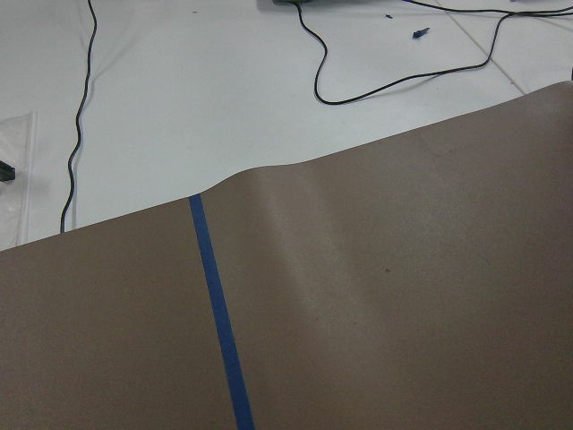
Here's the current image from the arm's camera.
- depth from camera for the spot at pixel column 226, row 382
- 26 cm
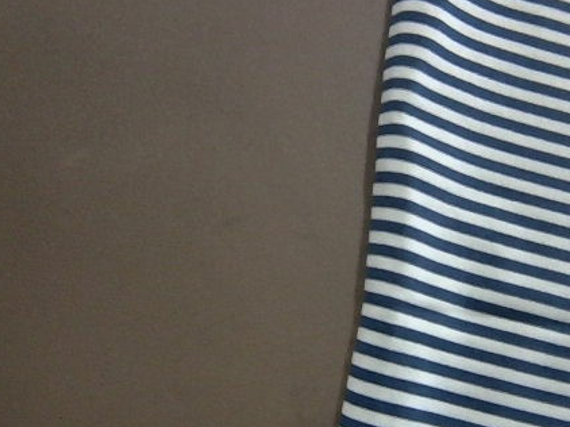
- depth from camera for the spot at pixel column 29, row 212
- 17 cm
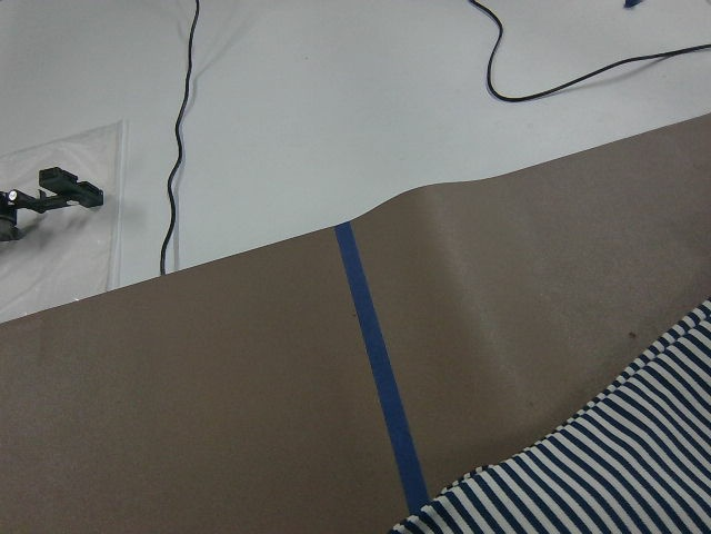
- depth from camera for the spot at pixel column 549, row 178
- 31 cm
